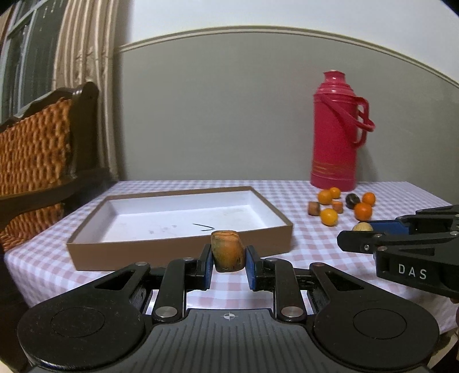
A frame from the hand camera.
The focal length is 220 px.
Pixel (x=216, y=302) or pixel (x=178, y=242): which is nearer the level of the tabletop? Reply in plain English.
Pixel (x=216, y=302) is lower.

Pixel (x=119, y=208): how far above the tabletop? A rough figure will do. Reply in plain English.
It's 2 centimeters up.

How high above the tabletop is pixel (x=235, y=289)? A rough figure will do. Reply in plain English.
It's 0 centimeters up.

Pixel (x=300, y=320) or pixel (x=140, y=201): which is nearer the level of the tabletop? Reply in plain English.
It's pixel (x=140, y=201).

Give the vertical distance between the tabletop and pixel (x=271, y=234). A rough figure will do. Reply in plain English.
It's 4 centimeters up.

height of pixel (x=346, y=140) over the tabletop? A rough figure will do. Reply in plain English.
Its height is 15 centimeters.

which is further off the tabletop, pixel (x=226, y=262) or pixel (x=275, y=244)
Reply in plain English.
Pixel (x=226, y=262) is higher.

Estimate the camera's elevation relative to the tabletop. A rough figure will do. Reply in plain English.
It's 18 centimeters up.

